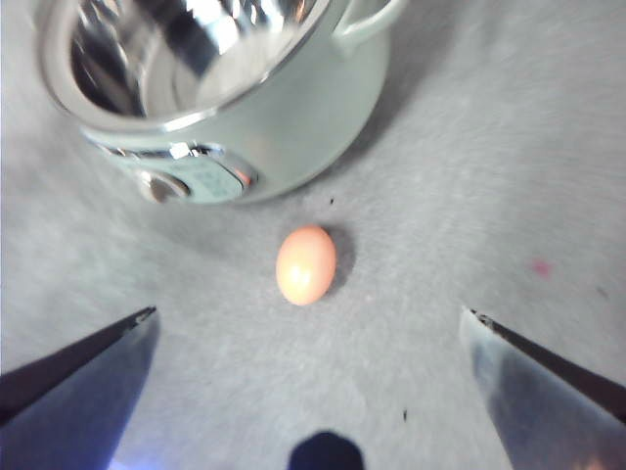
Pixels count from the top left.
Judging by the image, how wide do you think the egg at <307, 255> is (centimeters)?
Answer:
Around 4 cm
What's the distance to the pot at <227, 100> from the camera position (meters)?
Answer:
Around 0.25 m
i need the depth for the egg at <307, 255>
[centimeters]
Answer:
Around 31 cm
